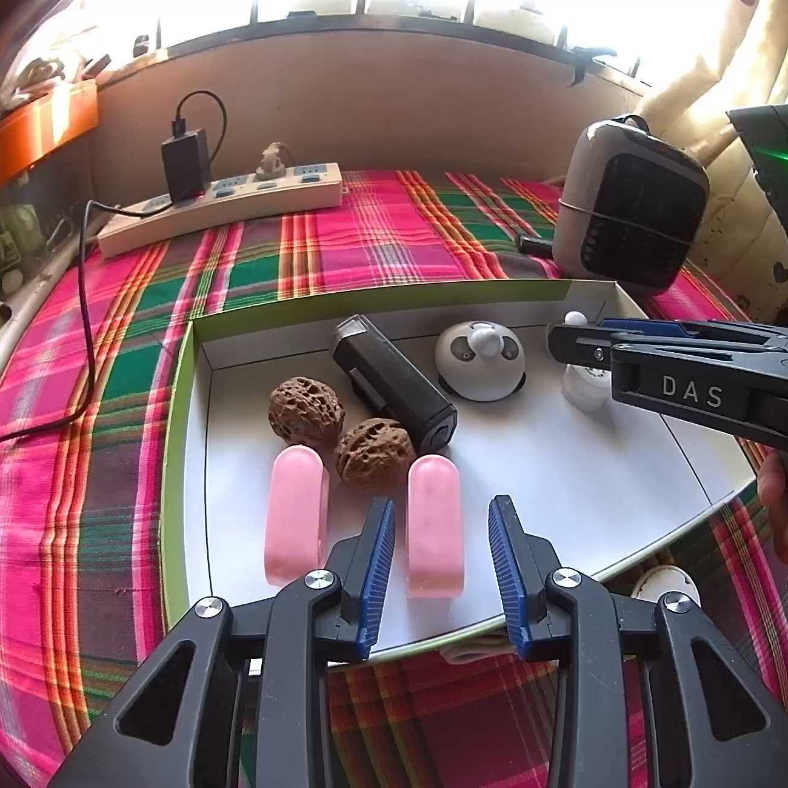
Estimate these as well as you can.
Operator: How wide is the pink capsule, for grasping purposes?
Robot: 1.8 cm.
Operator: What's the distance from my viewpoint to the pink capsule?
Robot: 11.4 cm.
